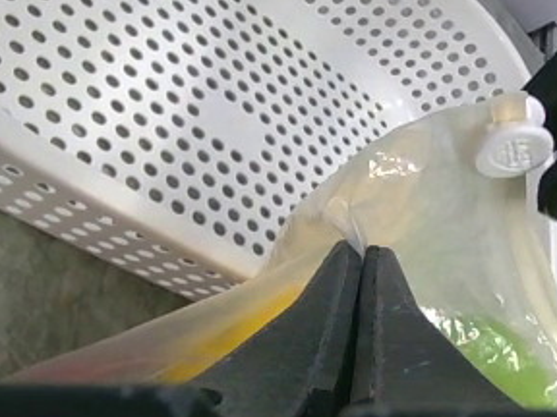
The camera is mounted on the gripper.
Estimate the distance that separates the spot at (385, 219) and the slider near (515, 139). (in inches) Answer in JSON. Answer: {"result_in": 1.4}
Is the slider near (515, 139) more than 10 in from where the picture was taken? Answer in JSON. Answer: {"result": false}
Ranking the spot at (436, 2) and the spot at (550, 317) by distance from the camera, which comes out farther? Answer in JSON. Answer: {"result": "spot at (436, 2)"}
